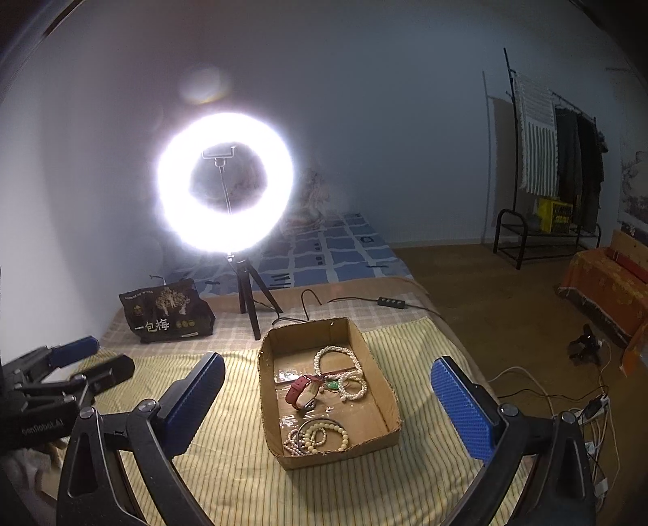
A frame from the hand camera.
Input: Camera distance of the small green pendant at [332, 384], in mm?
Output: ~397 millimetres
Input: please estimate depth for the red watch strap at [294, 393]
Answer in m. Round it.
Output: ~0.33 metres
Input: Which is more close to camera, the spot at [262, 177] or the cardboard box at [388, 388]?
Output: The cardboard box at [388, 388]
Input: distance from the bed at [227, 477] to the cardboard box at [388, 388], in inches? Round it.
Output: ~11 inches
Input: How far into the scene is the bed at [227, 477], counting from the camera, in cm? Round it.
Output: ~25 centimetres
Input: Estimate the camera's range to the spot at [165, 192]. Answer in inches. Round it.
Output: ~16 inches
